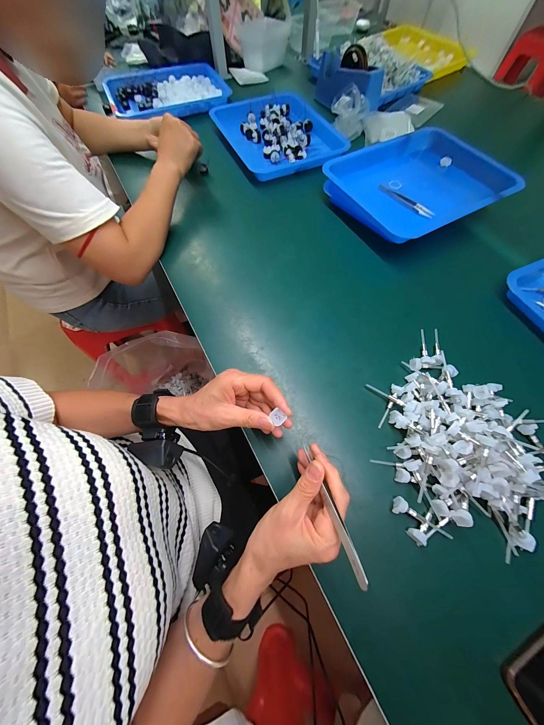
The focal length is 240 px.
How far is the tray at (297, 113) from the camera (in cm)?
60.3
